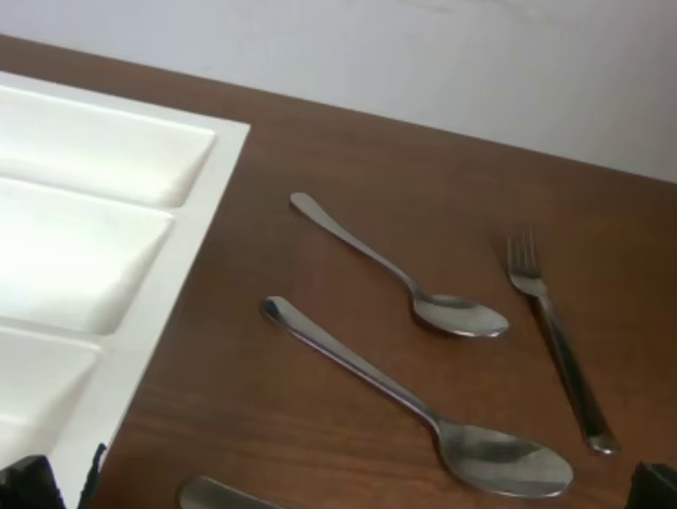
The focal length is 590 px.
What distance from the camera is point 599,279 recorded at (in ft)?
1.473

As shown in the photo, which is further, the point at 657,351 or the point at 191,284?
the point at 657,351

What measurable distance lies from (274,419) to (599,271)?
0.300 m

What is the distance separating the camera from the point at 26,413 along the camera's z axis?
0.839 feet

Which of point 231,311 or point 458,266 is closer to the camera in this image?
point 231,311

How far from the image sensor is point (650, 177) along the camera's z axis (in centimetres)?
63.6

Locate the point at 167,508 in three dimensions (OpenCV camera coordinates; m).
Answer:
(-0.071, 0.105, 0.240)

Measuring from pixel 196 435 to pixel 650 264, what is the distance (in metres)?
0.395

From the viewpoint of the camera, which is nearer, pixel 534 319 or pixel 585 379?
pixel 585 379

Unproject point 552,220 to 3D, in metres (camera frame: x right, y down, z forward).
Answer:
(0.185, -0.029, 0.509)

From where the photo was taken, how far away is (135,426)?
26.7cm

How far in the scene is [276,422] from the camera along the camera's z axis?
0.285m

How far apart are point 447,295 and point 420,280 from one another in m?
0.021

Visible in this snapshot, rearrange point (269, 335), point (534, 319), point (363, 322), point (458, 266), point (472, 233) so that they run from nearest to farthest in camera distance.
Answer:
point (269, 335)
point (363, 322)
point (534, 319)
point (458, 266)
point (472, 233)

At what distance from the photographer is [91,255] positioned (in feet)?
1.088

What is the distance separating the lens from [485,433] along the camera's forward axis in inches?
12.04

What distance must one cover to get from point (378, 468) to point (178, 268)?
0.135 m

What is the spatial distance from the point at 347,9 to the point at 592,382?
392 mm

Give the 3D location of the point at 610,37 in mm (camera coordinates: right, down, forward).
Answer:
(256, -204, 555)

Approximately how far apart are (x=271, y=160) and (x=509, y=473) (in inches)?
12.10

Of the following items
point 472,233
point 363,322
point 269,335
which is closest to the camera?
point 269,335

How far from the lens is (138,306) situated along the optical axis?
0.850ft

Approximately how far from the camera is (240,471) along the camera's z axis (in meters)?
0.260
